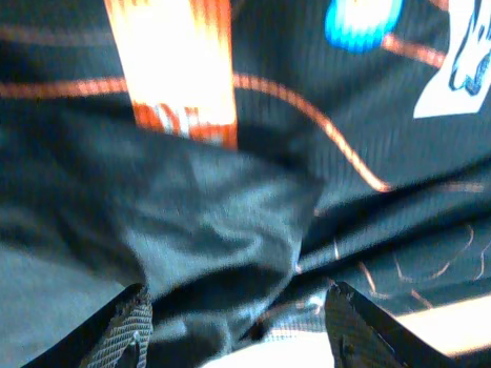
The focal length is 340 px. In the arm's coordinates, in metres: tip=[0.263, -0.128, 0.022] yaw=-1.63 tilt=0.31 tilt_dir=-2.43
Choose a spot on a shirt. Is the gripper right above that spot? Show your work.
Shirt: pixel (215, 217)
Going straight down, the gripper lands at: (226, 257)
Offset right in the image ~ -0.002 m
Offset up in the image ~ 0.019 m
Image right, in the arm's axes = (cos(yaw), sin(yaw)) = (cos(-1.63), sin(-1.63)) = (-0.059, -0.998)
Image up, in the arm's axes = (-sin(yaw), cos(yaw)) = (0.998, -0.059)
Move = offset right * image right + offset up * image up = -0.002 * (-0.059, -0.998) + 0.019 * (0.998, -0.059) = (0.019, 0.001) m
Goal = tip + move = (0.263, -0.128) + (0.019, 0.001) = (0.282, -0.127) m
Length of the move = sqrt(0.019**2 + 0.001**2) = 0.019 m
Lined up (within 0.02 m)? 0.019 < 0.02, so yes
